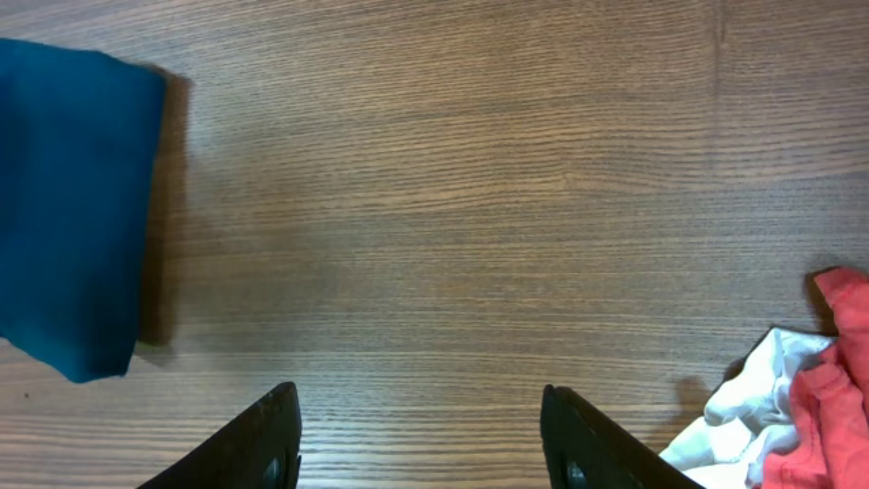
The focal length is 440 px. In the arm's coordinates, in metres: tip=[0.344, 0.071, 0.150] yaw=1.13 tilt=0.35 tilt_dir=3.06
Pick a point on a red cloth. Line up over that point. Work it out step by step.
Red cloth: at (828, 462)
Spot straight below the gripper: (467, 276)
Gap right in the picture ≈ 0.183 m
Gap up in the picture ≈ -0.088 m
Picture right, in the arm's axes = (cos(yaw), sin(yaw)) = (cos(1.13), sin(1.13)) = (0.427, 0.904)
Picture up, in the arm's axes = (-sin(yaw), cos(yaw)) = (-0.904, 0.427)
Move = gap right × picture right + gap up × picture up = 0.183 × (0.427, 0.904) + (-0.088) × (-0.904, 0.427) = (0.158, 0.128) m
New position = tip + move = (0.344, 0.071) + (0.158, 0.128) = (0.502, 0.199) m
Length of the move = √(0.158² + 0.128²) = 0.203 m
Lined up already (within 0.02 m)? 0.203 ≥ 0.02, so no
